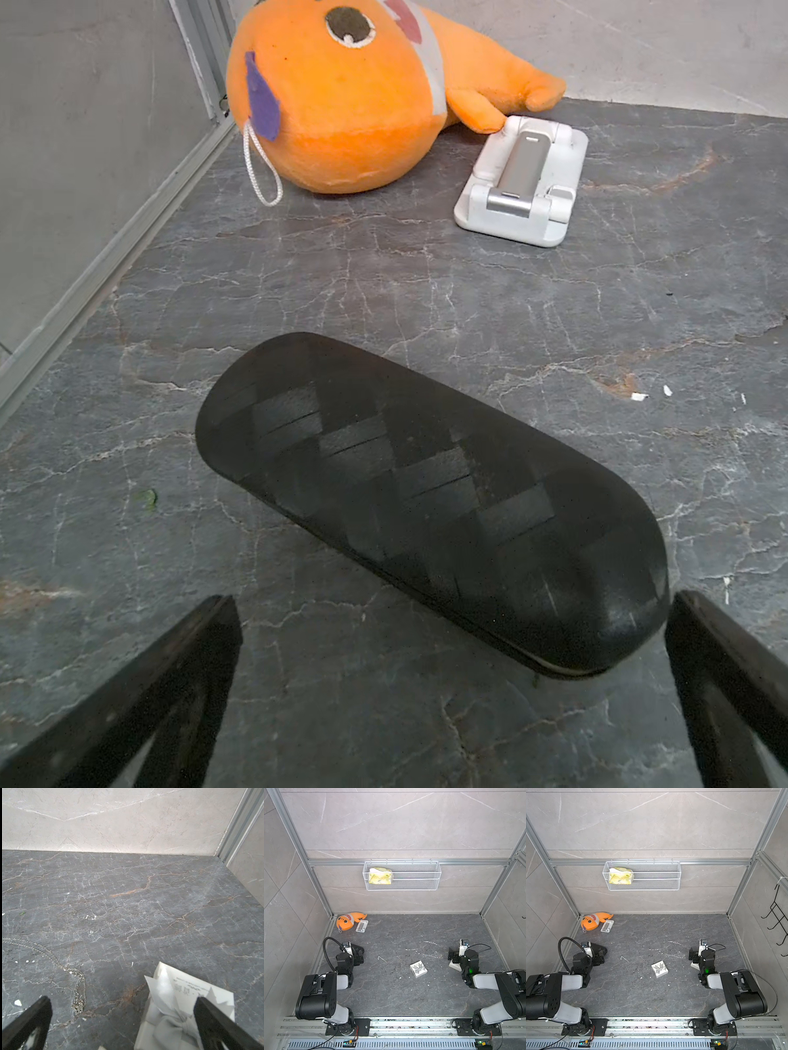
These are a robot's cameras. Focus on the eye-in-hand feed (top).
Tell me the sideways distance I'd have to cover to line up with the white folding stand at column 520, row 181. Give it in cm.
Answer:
Right: 3.8 centimetres
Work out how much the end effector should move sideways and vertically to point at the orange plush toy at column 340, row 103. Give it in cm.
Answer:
Left: 5.1 centimetres, up: 10.1 centimetres
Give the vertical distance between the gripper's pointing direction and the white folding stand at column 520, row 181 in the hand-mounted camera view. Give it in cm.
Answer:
Up: 6.8 centimetres
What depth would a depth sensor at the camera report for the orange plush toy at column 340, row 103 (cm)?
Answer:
20.5 centimetres
